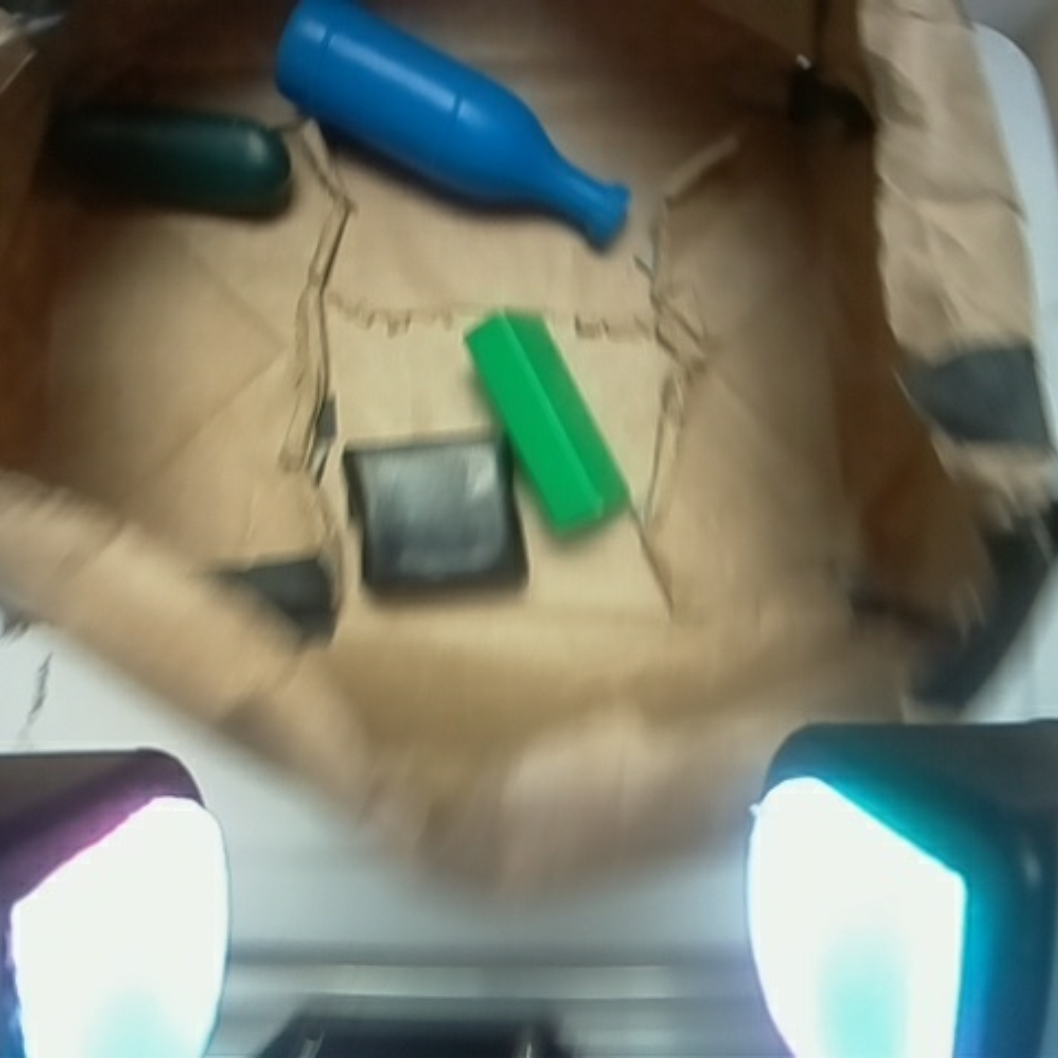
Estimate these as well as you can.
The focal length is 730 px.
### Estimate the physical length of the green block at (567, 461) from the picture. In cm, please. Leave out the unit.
6.3

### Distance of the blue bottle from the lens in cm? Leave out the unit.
20.5

